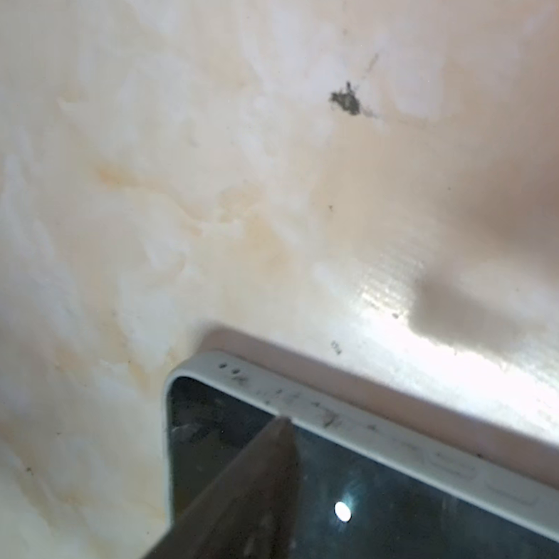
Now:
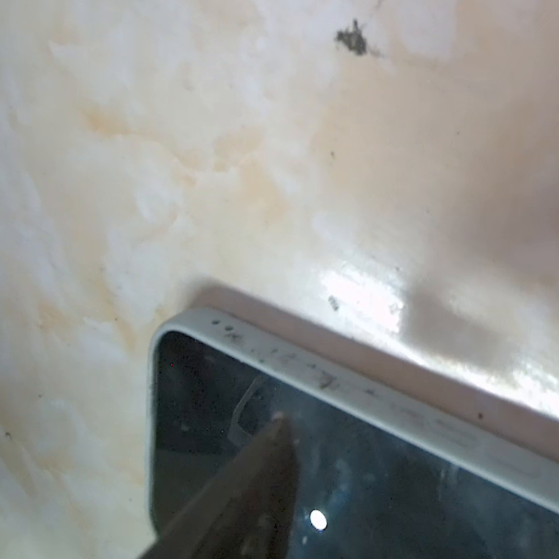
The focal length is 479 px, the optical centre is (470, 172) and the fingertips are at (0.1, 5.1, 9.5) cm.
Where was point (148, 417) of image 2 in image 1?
[164, 457]
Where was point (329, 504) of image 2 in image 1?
[338, 536]
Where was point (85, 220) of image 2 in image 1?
[98, 267]
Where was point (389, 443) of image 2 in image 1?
[392, 477]
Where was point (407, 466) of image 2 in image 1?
[410, 499]
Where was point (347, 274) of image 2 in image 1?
[348, 320]
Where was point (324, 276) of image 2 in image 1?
[326, 322]
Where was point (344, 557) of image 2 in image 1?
out of view
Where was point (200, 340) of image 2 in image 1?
[209, 385]
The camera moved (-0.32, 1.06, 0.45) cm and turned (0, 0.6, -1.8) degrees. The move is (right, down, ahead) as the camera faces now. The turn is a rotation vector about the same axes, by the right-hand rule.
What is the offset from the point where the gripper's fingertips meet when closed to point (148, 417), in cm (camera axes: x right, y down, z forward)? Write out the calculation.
Match in image 1: (164, 457)
Lens distortion: small, but non-square pixels can throw off triangulation
Estimated depth ≈ 13.3 cm
Right of the camera ≈ -8.9 cm
Down from the camera ≈ 6.4 cm
From the fingertips = (right, down, depth) - fingertips = (-8.9, 6.4, 13.3) - (0.1, 5.1, 9.5) = (-9.0, 1.3, 3.8) cm
If I closed now, would that point be between the fingertips? no
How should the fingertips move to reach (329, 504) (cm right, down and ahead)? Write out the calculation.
Match in image 1: (338, 536)
Lens distortion: small, but non-square pixels can throw off triangulation
Estimated depth ≈ 11.6 cm
Right of the camera ≈ -3.4 cm
Down from the camera ≈ 7.5 cm
From the fingertips = (right, down, depth) - fingertips = (-3.4, 7.5, 11.6) - (0.1, 5.1, 9.5) = (-3.5, 2.4, 2.1) cm
If I closed now, would that point be between the fingertips? no
